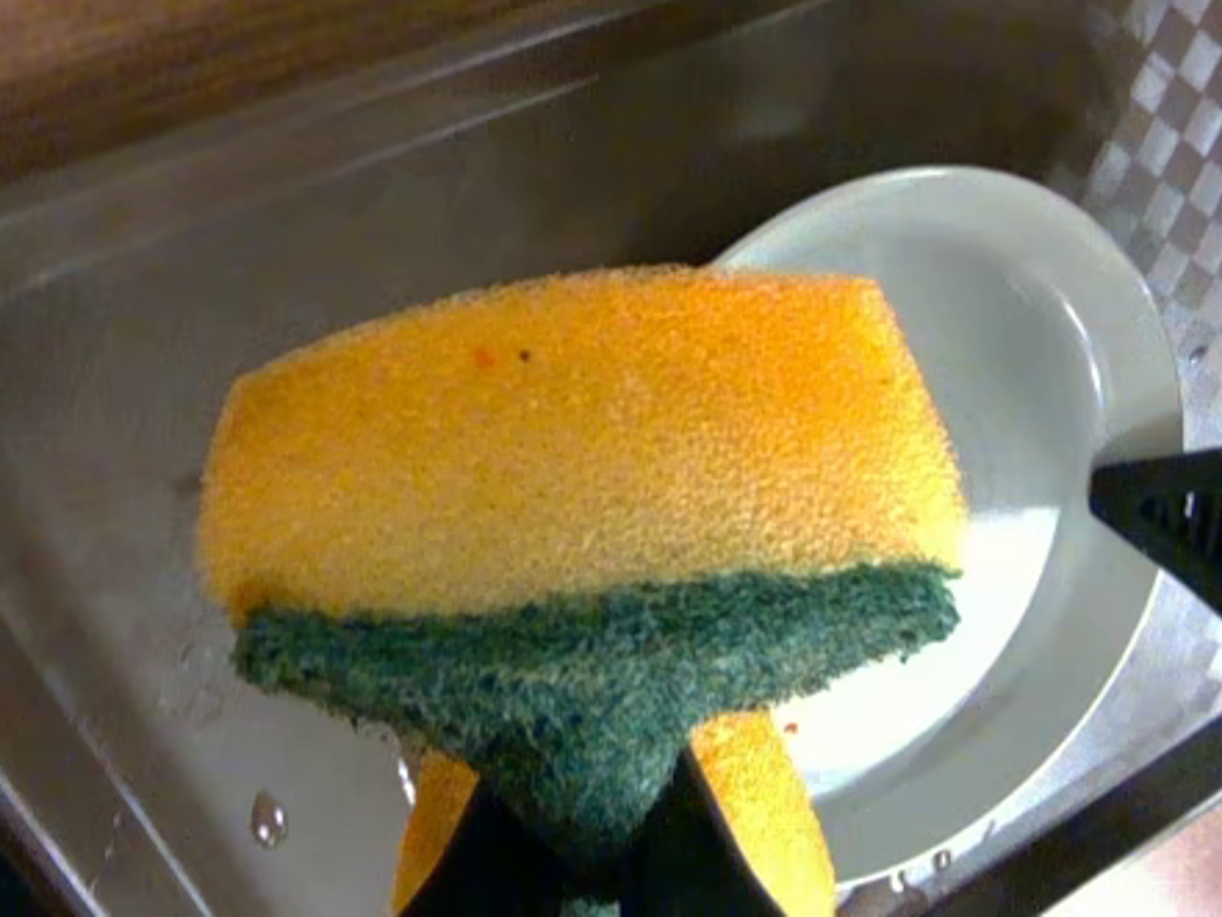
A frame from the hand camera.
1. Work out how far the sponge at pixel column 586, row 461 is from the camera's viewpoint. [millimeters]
It's roughly 71 millimeters from the lens.
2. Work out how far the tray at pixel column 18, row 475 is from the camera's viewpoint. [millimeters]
It's roughly 168 millimeters from the lens.
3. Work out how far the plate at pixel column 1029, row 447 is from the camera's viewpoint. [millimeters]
It's roughly 250 millimeters from the lens.
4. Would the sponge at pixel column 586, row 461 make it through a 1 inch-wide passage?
no
